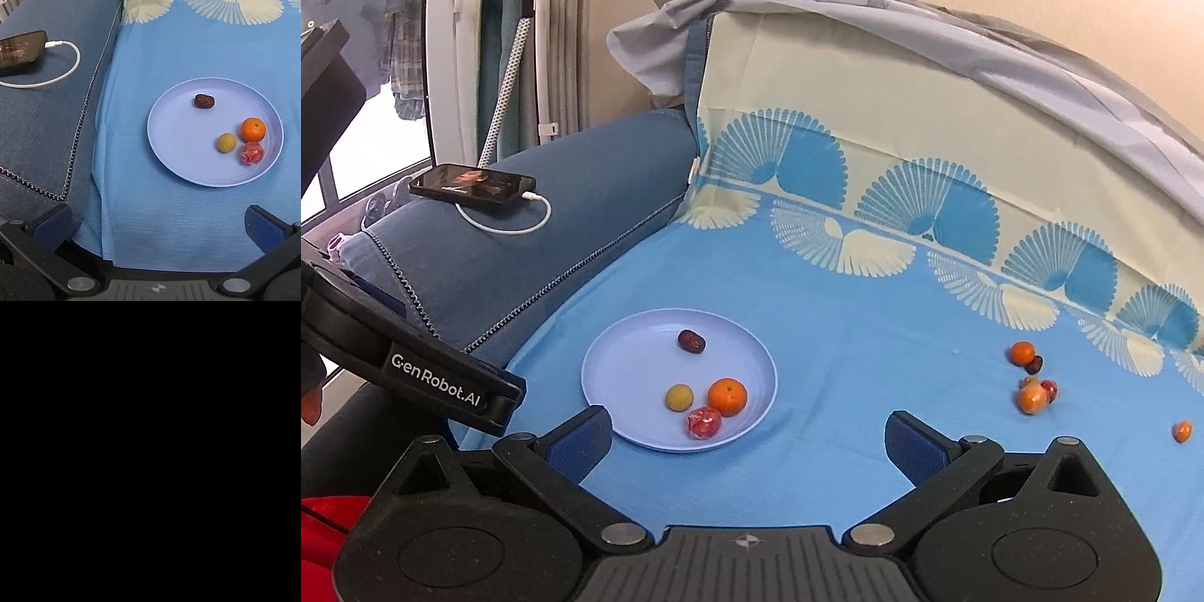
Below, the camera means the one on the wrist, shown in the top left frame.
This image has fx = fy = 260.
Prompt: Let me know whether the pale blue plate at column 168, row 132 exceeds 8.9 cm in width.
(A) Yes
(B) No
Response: (A) Yes

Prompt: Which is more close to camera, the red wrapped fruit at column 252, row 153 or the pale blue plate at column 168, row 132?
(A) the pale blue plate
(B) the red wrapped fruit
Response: (B) the red wrapped fruit

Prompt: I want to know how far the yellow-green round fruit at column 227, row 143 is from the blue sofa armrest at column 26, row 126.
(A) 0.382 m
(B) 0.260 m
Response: (B) 0.260 m

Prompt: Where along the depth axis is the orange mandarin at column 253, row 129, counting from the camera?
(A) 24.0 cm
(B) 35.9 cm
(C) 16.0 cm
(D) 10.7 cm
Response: (B) 35.9 cm

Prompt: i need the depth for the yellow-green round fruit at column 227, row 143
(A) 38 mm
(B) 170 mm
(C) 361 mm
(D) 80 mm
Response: (C) 361 mm

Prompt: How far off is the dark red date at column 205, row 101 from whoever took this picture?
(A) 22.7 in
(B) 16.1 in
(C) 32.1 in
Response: (B) 16.1 in

